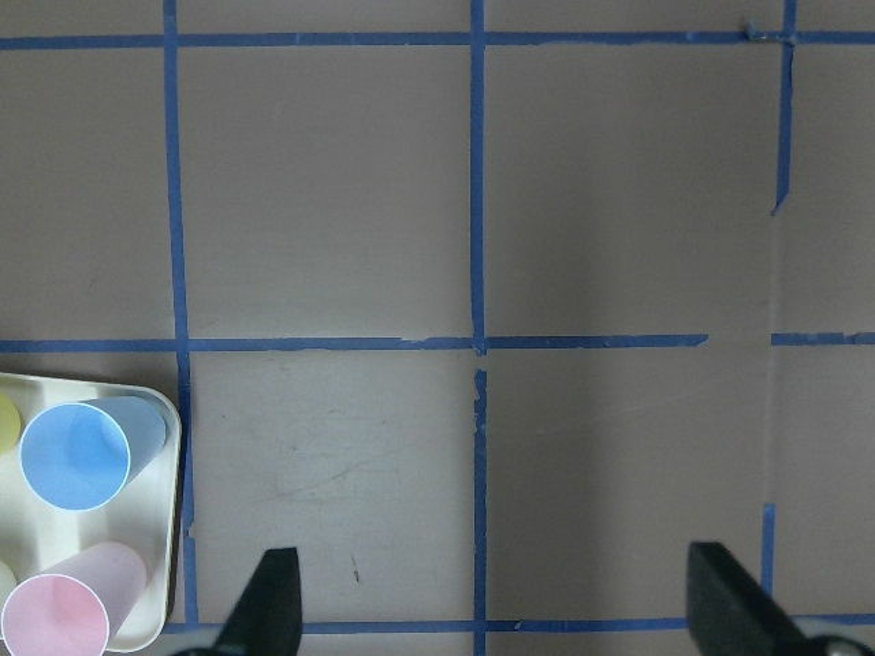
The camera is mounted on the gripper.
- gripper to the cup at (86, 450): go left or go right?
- In the photo, the cup at (86, 450) is found to the left of the gripper.
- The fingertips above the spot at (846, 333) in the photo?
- No.
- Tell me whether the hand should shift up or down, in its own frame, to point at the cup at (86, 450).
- In the gripper's frame, the vertical direction toward the cup at (86, 450) is down.
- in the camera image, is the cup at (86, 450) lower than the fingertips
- No.
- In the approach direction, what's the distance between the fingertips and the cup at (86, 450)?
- The fingertips would draw even with the cup at (86, 450) after a forward move of 31.7 cm.
